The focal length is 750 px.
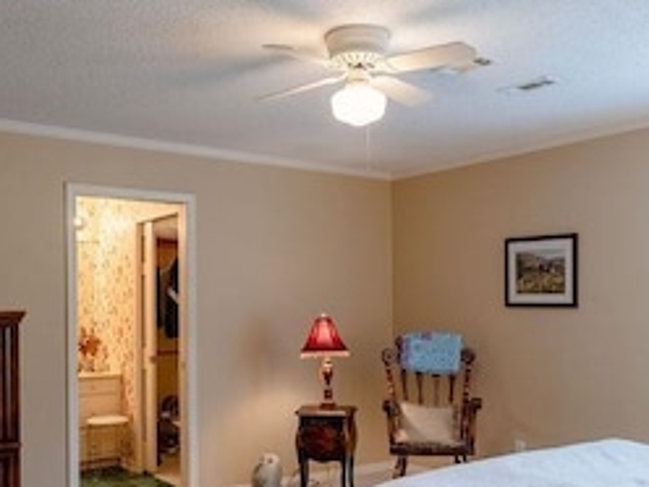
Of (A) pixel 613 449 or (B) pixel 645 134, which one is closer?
(A) pixel 613 449

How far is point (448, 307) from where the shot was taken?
584cm

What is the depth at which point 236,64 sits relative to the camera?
3561 millimetres

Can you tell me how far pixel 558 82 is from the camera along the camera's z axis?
389 cm

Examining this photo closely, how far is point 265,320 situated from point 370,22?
299cm

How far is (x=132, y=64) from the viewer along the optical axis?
3.57 metres

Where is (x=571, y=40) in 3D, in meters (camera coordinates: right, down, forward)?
(1.05, -0.85, 3.29)

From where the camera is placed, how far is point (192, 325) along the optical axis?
17.1ft

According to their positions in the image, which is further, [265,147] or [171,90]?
[265,147]

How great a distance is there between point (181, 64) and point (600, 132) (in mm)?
2746

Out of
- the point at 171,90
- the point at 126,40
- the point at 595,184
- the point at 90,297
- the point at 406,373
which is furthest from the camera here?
the point at 90,297

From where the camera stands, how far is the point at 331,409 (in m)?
5.01

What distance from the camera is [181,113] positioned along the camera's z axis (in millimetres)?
4443

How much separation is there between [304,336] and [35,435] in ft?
6.96

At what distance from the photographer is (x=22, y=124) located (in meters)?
4.66

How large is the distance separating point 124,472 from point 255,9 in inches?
183

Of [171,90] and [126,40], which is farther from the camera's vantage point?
[171,90]

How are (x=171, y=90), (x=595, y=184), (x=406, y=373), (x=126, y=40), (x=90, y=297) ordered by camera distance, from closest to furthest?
(x=126, y=40) < (x=171, y=90) < (x=595, y=184) < (x=406, y=373) < (x=90, y=297)

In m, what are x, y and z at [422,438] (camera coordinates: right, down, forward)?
(0.67, 1.35, 5.04)

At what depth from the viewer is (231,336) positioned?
540cm

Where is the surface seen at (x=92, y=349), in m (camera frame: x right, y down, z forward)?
(-2.16, 1.01, 6.94)

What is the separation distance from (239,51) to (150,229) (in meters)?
3.20

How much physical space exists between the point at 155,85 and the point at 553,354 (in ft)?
10.1
